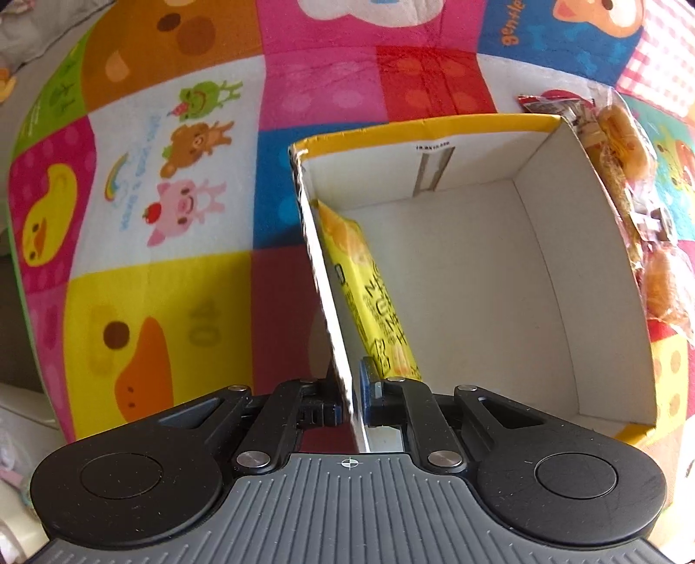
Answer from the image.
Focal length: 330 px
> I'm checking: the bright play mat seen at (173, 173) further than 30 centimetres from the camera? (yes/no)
no
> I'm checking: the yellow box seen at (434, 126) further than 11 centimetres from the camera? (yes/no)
yes
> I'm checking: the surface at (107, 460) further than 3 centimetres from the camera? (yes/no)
yes
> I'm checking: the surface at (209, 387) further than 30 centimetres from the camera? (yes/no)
no
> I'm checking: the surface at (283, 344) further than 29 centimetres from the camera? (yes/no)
no
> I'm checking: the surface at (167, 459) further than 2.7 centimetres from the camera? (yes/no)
yes
